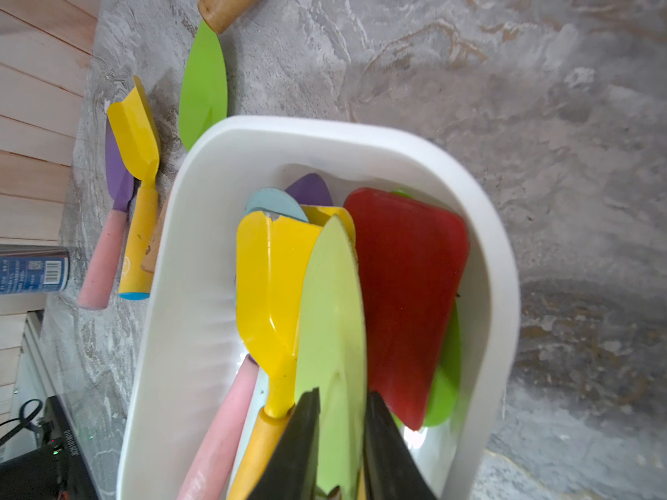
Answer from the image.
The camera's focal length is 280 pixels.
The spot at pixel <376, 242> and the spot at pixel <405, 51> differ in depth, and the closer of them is the spot at pixel <376, 242>.
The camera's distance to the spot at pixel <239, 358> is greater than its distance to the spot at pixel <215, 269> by 28 millimetres.
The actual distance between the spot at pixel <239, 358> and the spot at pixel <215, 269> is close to 66 millimetres.
